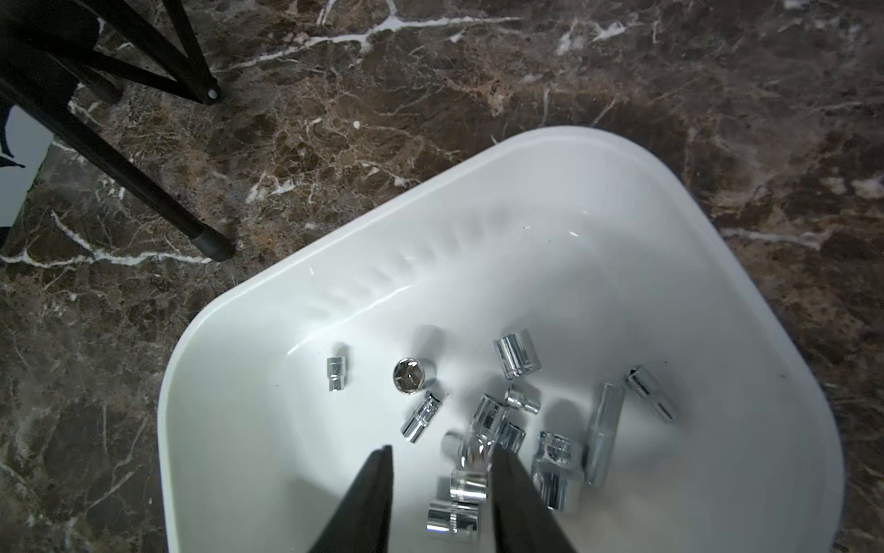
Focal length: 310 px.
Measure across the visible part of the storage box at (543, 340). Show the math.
True size ≈ 24.0 cm
Opposite edges: (180, 340), (789, 340)
Size in the image = 789 − 180 = 609 px
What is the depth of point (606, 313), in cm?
16.6
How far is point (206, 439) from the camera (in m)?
0.150
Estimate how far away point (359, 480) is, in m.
0.077
